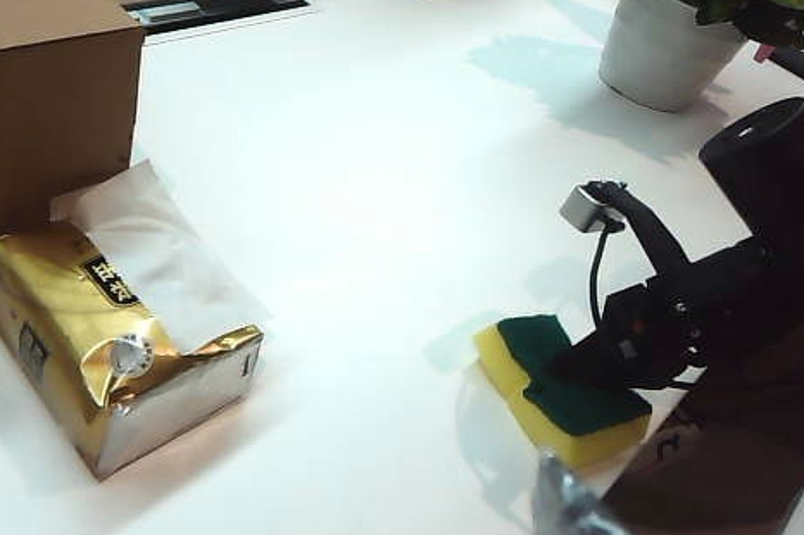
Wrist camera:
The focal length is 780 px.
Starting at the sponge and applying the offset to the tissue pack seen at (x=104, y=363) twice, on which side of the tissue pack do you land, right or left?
left
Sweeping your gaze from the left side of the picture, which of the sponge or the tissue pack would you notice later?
the sponge
